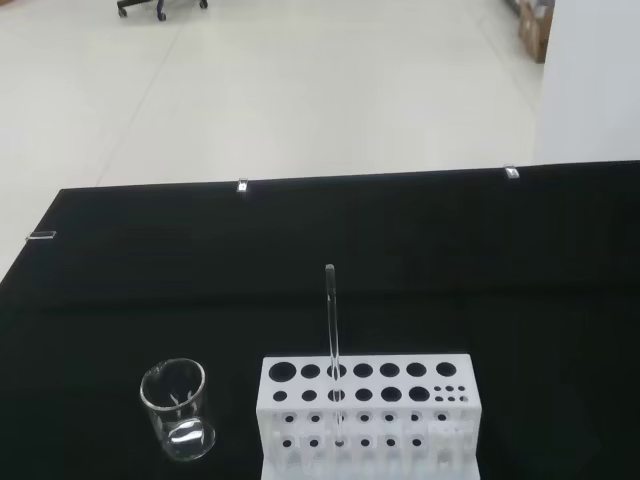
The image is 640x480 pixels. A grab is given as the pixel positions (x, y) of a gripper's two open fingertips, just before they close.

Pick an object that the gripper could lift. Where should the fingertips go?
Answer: [[316, 291], [345, 289]]

